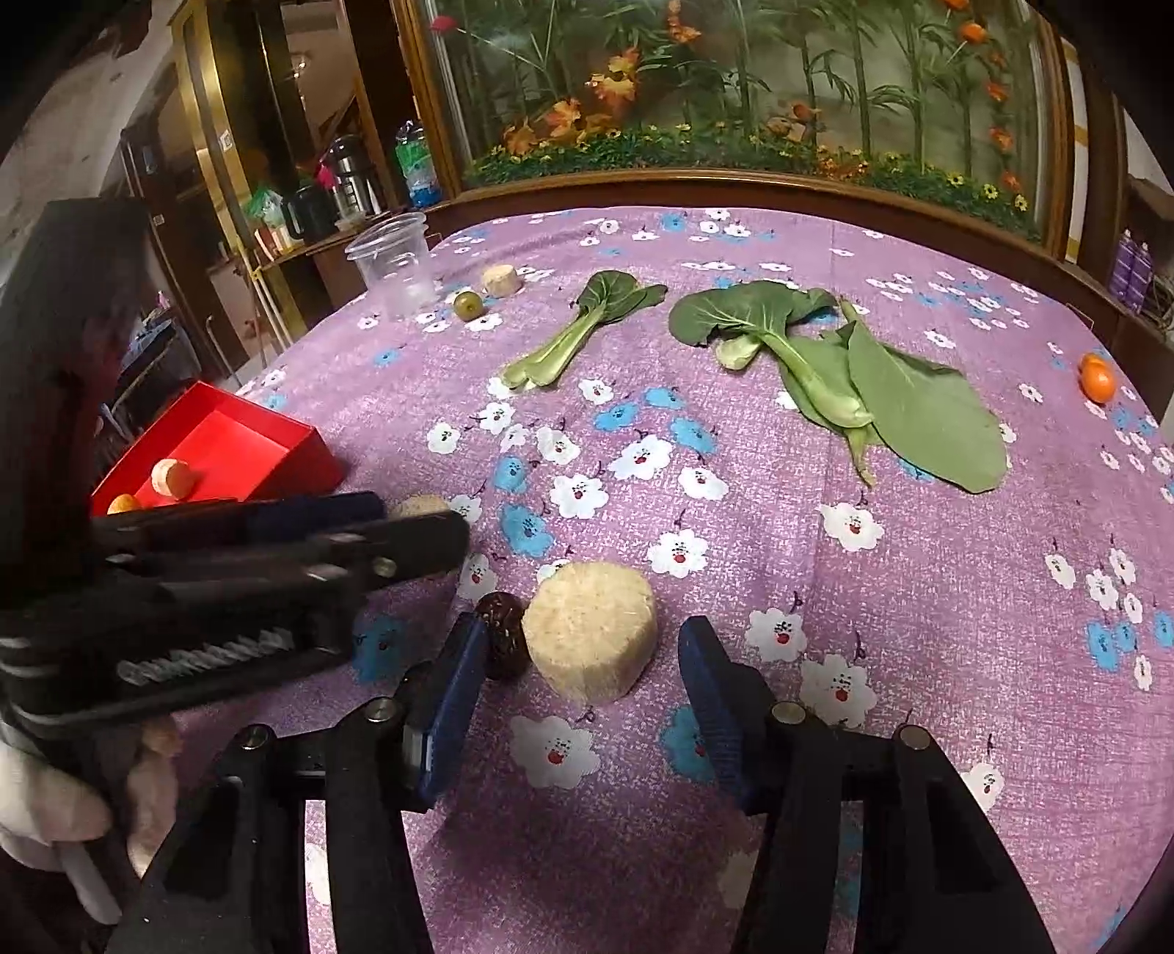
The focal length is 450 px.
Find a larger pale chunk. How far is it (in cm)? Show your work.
Pixel: (591, 635)
Endpoints: (523, 633), (659, 633)
Span in pixels = 659 − 523 = 136 px
True span ≈ 3.6 cm
Depth = focal length × true span ÷ span in pixels = 450 × 3.6 ÷ 136 = 11.9 cm
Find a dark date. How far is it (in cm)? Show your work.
Pixel: (503, 635)
Endpoints: (499, 590), (507, 680)
Span in pixels = √((507 − 499)² + (680 − 590)²) = 90 px
True span ≈ 2.8 cm
Depth = focal length × true span ÷ span in pixels = 450 × 2.8 ÷ 90 = 14.0 cm
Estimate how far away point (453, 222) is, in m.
1.199
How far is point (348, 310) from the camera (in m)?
0.396
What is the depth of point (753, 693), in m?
0.082
